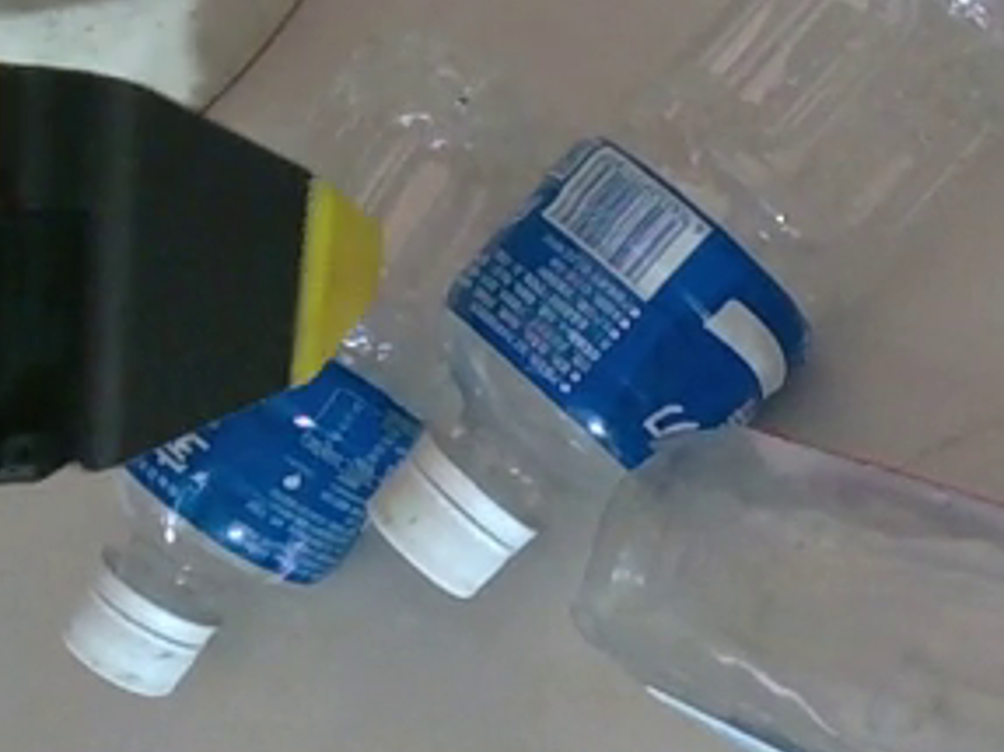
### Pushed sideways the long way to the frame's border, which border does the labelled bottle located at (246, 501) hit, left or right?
right

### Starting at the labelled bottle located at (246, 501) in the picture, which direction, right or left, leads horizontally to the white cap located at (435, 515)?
right

